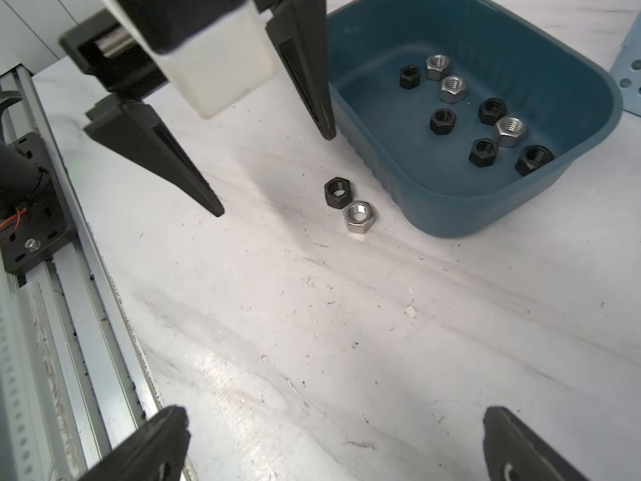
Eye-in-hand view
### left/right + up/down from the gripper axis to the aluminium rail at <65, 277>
Left 265 mm, then down 68 mm.

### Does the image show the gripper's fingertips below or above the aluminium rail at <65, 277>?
Below.

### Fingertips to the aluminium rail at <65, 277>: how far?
333 mm.

